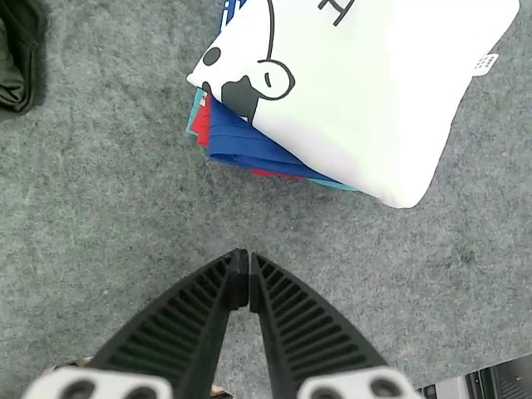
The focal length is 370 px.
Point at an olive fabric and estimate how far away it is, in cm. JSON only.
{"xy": [21, 16], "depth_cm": 23.3}
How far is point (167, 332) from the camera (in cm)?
8.9
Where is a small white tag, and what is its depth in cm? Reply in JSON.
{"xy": [485, 64], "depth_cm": 21.8}
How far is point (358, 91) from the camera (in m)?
0.208
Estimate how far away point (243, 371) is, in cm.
28.2
